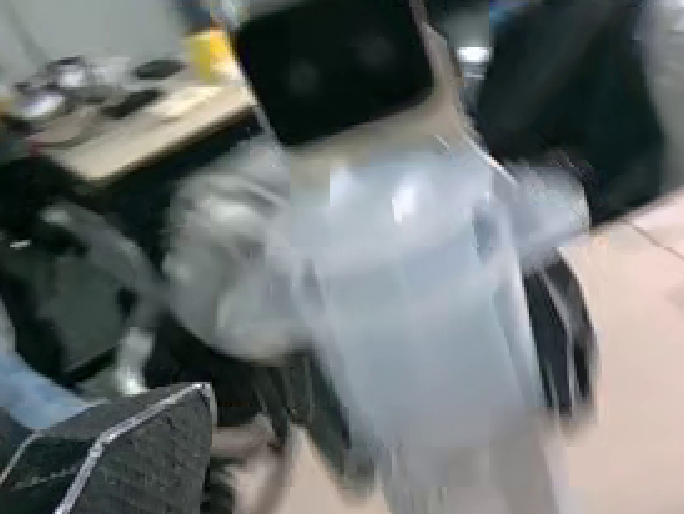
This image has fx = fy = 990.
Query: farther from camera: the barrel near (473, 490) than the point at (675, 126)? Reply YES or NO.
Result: NO.
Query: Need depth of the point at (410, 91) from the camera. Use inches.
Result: 9.1
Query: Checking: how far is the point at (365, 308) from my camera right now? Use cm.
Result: 14.7
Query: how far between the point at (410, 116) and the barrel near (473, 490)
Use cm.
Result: 10.6
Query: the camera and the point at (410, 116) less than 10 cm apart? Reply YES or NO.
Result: NO.
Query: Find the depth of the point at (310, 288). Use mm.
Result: 151
